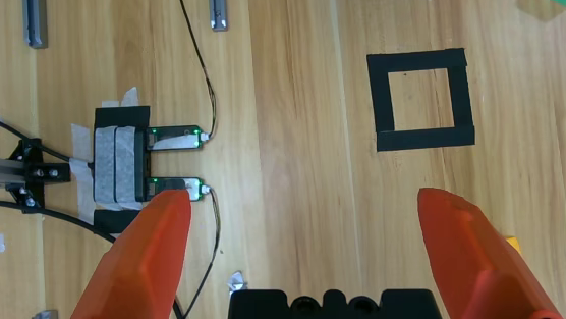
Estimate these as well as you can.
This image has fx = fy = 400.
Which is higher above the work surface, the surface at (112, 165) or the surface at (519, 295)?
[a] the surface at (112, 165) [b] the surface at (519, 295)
[b] the surface at (519, 295)

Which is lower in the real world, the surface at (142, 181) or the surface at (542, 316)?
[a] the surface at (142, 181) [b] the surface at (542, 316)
[a] the surface at (142, 181)

